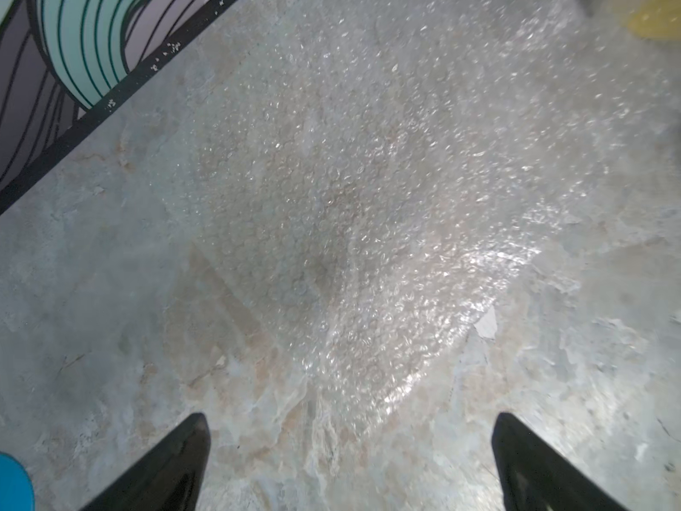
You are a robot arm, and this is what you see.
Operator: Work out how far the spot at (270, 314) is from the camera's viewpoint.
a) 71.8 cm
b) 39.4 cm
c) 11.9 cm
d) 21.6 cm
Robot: d)
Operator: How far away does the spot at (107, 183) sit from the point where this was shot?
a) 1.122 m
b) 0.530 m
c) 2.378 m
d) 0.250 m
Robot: d)
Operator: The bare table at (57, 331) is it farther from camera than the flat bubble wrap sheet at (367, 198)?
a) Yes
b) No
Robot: a)
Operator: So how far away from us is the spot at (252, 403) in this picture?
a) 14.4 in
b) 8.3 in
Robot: b)
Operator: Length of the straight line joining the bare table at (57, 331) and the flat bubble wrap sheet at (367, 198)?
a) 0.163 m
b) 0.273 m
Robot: b)
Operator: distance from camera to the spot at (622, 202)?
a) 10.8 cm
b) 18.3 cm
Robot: b)
